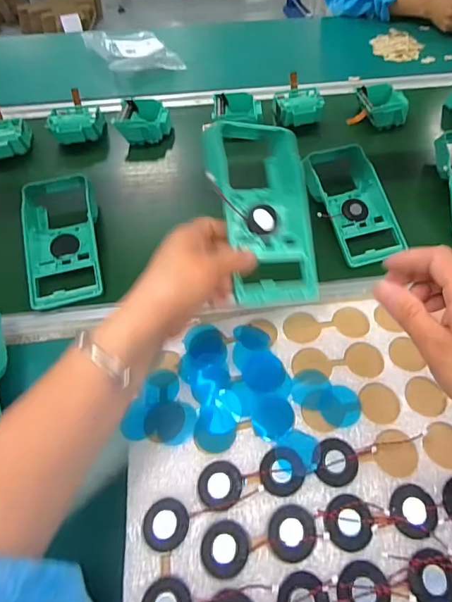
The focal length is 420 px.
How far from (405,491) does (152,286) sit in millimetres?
239

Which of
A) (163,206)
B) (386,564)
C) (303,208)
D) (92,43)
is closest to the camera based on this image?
(386,564)

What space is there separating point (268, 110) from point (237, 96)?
0.189ft

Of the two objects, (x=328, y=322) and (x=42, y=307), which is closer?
(x=328, y=322)

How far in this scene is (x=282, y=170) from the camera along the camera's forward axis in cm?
41.2

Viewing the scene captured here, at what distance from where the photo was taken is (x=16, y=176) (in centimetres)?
68.6

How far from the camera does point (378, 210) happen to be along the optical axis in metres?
0.527

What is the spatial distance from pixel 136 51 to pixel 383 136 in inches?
19.44

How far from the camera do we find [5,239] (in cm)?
68.0

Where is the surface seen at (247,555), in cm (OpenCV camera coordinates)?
(1.7, 17.5, 30.8)

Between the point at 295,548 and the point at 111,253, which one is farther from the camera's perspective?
the point at 111,253

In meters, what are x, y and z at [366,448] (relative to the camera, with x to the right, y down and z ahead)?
(0.110, 0.114, 0.329)

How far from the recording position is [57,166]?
2.328ft

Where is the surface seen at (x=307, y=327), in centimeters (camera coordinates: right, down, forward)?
(7.8, 2.3, 39.2)

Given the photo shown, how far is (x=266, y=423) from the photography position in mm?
349

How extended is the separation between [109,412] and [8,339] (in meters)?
0.244

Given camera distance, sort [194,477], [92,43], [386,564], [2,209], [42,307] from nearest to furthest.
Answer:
1. [386,564]
2. [194,477]
3. [42,307]
4. [2,209]
5. [92,43]

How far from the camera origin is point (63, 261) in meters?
0.528

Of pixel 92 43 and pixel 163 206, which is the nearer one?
pixel 163 206

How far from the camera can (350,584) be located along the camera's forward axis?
0.290 meters

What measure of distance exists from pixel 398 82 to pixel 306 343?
2.097 feet

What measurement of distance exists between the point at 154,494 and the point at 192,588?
0.216 ft

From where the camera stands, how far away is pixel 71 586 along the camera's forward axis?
298 mm
